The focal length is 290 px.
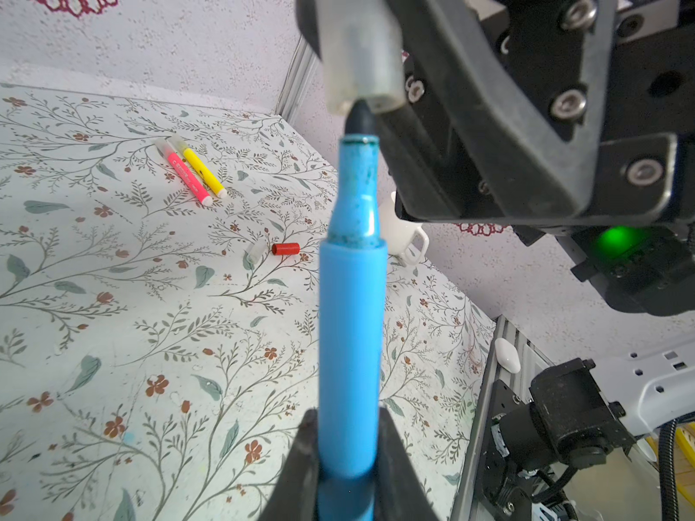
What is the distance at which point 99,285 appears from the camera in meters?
0.275

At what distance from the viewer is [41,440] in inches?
7.67

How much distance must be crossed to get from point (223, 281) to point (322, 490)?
320 millimetres

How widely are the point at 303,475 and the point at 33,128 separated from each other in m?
0.504

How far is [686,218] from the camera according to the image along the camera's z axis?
7.6cm

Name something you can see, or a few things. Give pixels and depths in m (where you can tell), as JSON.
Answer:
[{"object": "blue pen", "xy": [350, 315], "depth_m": 0.058}, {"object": "clear cap", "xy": [363, 64]}]

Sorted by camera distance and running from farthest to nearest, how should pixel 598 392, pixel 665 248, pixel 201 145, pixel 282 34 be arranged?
pixel 282 34 > pixel 201 145 > pixel 598 392 > pixel 665 248

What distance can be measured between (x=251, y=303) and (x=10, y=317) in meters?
0.190

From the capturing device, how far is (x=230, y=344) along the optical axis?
0.303 metres

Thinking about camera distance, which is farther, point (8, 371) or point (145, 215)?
point (145, 215)

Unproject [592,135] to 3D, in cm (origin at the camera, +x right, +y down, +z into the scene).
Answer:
(6.5, -3.1, 7.7)

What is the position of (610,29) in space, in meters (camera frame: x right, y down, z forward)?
(0.070, -0.058, 0.077)

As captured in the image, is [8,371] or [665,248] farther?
[8,371]

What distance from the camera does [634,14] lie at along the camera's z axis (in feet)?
0.282

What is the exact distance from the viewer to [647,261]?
157 millimetres

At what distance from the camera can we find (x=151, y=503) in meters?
0.203

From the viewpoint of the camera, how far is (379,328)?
60mm

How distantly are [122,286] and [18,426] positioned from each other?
0.121 metres
